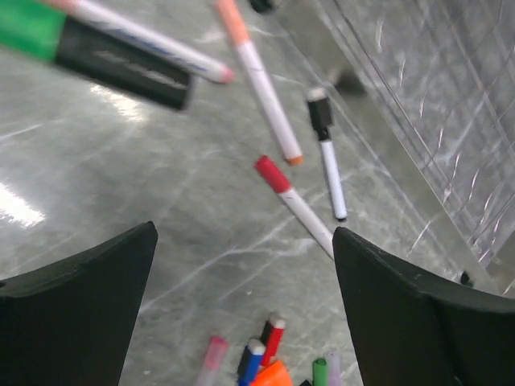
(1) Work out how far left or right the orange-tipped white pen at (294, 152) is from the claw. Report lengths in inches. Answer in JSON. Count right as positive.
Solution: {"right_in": 1.3}
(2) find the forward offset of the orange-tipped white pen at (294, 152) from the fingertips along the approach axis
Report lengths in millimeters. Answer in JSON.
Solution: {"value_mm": 91}
